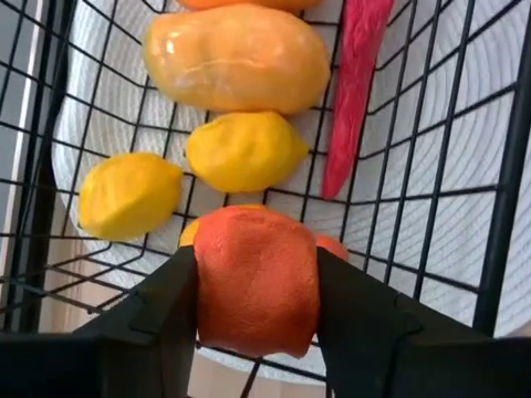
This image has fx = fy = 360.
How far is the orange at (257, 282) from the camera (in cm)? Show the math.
True span: about 3.8 cm
Edges: (254, 209), (260, 355)
Span in pixels = sqrt((260 - 254)^2 + (355 - 209)^2) = 146 px
Depth = focal length * true span / span in pixels = 360 * 3.8 / 146 = 9.4 cm
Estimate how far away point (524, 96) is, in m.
0.094
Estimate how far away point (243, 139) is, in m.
0.200
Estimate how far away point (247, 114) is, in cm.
20.6
